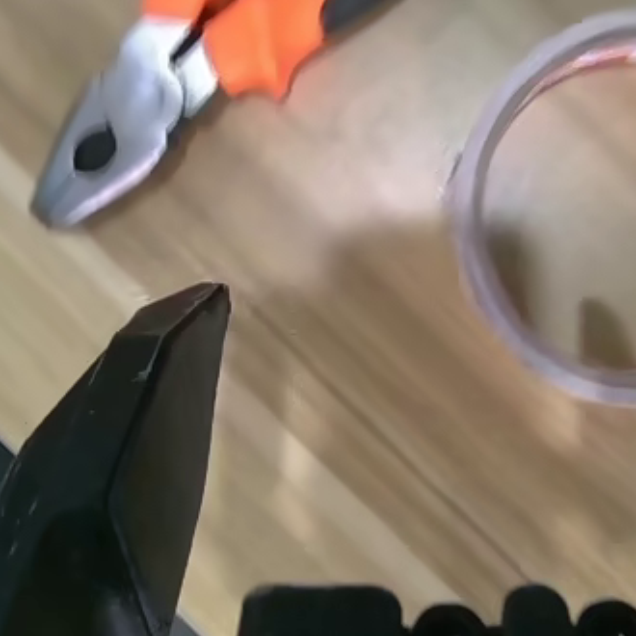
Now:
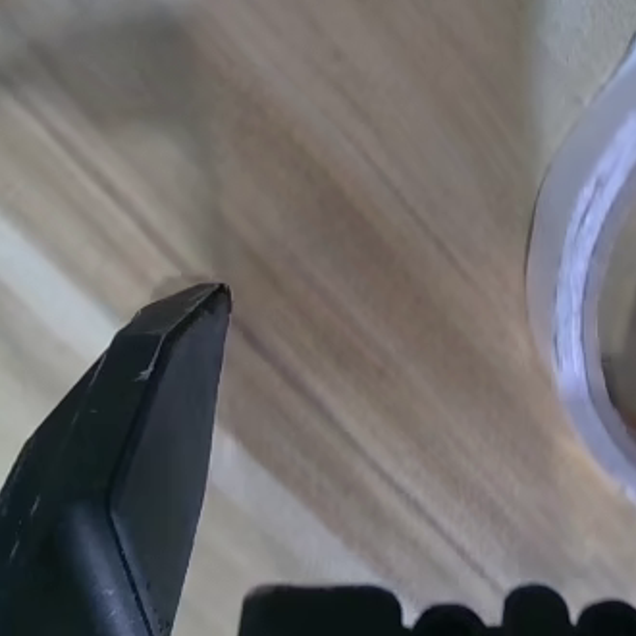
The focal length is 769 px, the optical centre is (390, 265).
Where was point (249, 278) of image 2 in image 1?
[330, 346]
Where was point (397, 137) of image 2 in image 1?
[417, 247]
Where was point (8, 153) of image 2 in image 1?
[182, 276]
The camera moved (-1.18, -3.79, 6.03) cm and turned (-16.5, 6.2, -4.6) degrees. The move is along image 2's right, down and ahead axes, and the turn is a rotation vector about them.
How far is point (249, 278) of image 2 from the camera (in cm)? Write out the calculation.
Same point in image 1: (330, 346)
Lens distortion: small
Without the rotation = (330, 346) rotated by (16.5, -6.2, 4.6) degrees = (246, 113)
Disparity in y = 113 - 278 = -165 px
Pixels from centre = 113 - 265 = -152 px
Depth = (focal length · move down - pixels from centre · move ahead) / disparity = (769 · (-3.79) - (-152) · 6.03) / (-165) = (-2914.51 - (-916.56)) / (-165) = -1997.95 / (-165) = 12.1 cm
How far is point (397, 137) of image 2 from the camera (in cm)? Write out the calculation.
Same point in image 1: (417, 247)
Lens distortion: small
Without the rotation = (417, 247) rotated by (16.5, -6.2, 4.6) degrees = (343, 16)
Disparity in y = 16 - 137 = -121 px
Pixels from centre = 16 - 265 = -249 px
Depth = (focal length · move down - pixels from centre · move ahead) / disparity = (769 · (-3.79) - (-249) · 6.03) / (-121) = (-2914.51 - (-1501.47)) / (-121) = -1413.04 / (-121) = 11.7 cm
